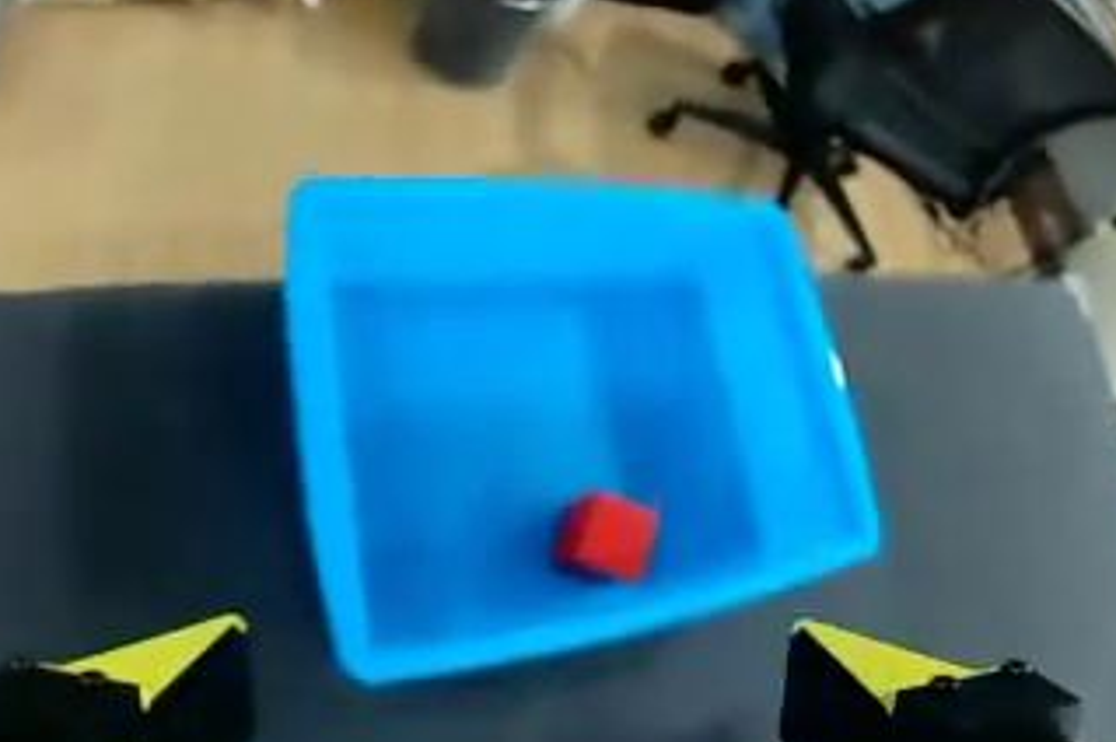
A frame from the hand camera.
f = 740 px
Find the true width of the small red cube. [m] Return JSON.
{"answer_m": 0.039}
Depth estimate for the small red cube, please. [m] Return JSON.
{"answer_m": 0.287}
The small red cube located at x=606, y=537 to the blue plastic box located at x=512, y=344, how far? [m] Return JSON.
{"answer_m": 0.097}
